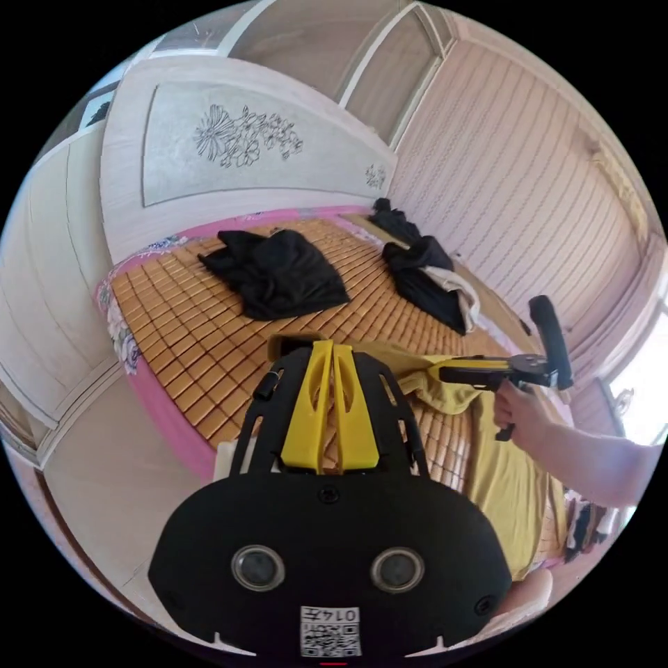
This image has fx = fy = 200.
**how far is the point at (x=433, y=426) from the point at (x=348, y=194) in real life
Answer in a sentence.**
The point at (x=433, y=426) lies at a distance from the point at (x=348, y=194) of about 1282 millimeters.

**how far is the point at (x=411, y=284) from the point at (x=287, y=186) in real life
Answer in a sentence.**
The point at (x=411, y=284) lies at a distance from the point at (x=287, y=186) of about 626 millimeters.

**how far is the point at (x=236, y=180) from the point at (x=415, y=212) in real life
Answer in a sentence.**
The point at (x=236, y=180) lies at a distance from the point at (x=415, y=212) of about 1584 millimeters.

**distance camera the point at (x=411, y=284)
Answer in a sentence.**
The scene depth at the point at (x=411, y=284) is 609 millimeters.

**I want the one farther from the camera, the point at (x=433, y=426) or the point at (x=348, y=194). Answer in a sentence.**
Out of the point at (x=433, y=426) and the point at (x=348, y=194), the one further from the camera is the point at (x=348, y=194).

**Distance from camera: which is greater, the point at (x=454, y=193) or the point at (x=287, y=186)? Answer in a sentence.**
Depth comparison of the point at (x=454, y=193) and the point at (x=287, y=186): the farther is the point at (x=454, y=193).

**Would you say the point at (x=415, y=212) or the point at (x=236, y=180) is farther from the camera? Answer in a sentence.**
Given the point at (x=415, y=212) and the point at (x=236, y=180), the farther one from the lens is the point at (x=415, y=212).

